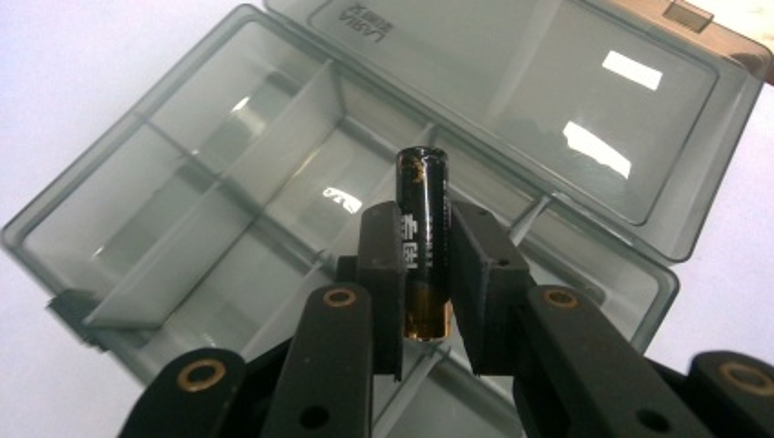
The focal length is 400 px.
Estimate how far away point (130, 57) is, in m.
0.21
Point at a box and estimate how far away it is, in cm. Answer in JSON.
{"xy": [181, 239], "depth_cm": 14.3}
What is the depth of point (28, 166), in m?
0.19
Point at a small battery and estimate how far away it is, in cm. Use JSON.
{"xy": [422, 172], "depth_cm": 9.2}
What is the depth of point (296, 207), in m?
0.18
